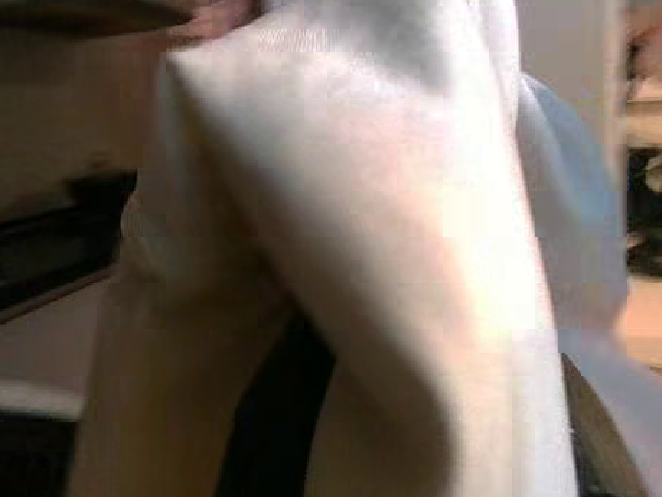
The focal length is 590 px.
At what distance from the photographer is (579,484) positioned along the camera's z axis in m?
0.06

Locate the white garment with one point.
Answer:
(380, 228)

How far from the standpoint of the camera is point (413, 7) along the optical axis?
0.215 feet

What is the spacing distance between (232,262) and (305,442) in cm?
2.5

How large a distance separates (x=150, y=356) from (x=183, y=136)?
3.7cm

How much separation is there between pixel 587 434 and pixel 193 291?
0.171 feet

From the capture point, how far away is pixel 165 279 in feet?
0.27

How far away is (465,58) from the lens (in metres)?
0.06

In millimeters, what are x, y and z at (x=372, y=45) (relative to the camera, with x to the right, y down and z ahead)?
(5, -23, 64)

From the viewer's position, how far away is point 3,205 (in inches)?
35.15

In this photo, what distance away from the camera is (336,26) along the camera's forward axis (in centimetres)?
6.6

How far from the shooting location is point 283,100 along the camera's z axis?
0.06m

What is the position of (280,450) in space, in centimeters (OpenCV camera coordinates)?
(-0.5, 2.1, 6.4)

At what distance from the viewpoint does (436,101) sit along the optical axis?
60 millimetres

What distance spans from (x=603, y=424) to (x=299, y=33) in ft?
0.19
